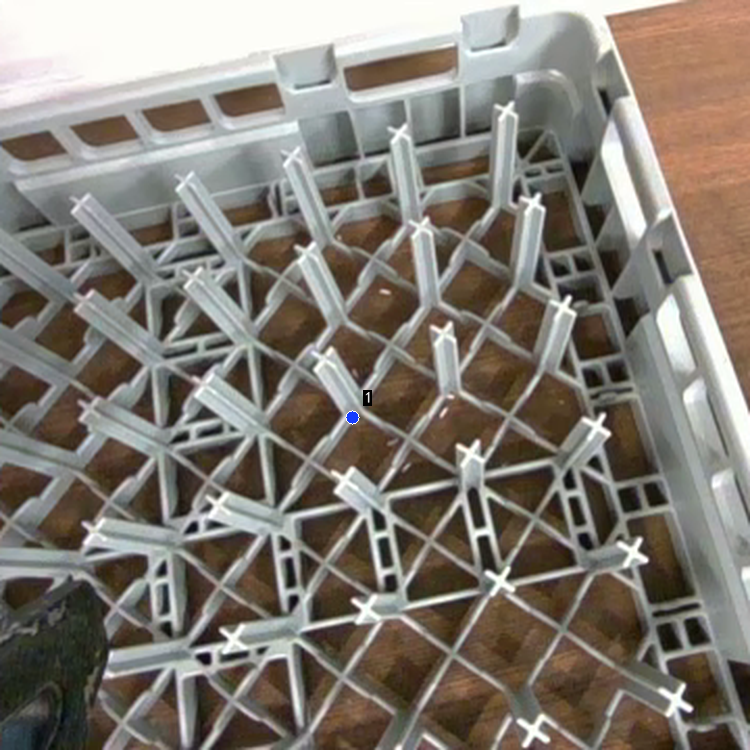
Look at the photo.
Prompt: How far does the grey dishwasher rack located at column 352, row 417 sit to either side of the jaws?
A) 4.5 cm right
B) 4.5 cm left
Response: B

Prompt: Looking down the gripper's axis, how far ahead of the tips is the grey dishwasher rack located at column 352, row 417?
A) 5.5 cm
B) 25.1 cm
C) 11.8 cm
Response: B

